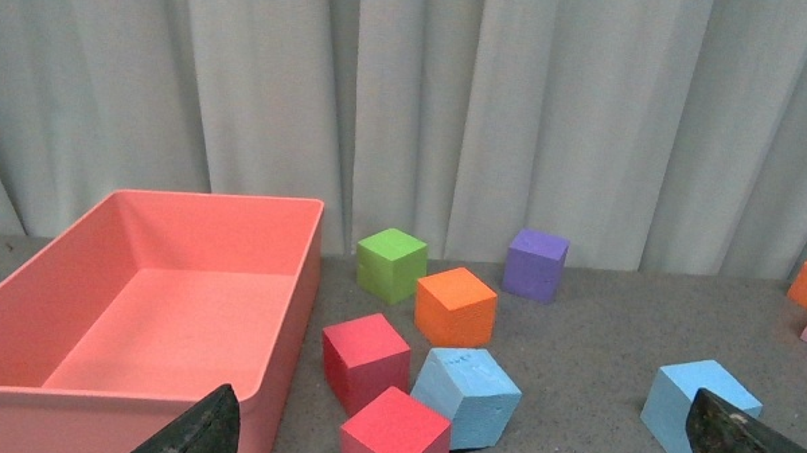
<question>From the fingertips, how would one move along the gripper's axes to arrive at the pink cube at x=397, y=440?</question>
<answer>17 mm left, then 203 mm down, then 206 mm forward</answer>
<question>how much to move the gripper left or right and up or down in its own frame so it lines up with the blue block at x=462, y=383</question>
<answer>32 mm right, then 190 mm down</answer>
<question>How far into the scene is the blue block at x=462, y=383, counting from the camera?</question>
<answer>417 mm</answer>
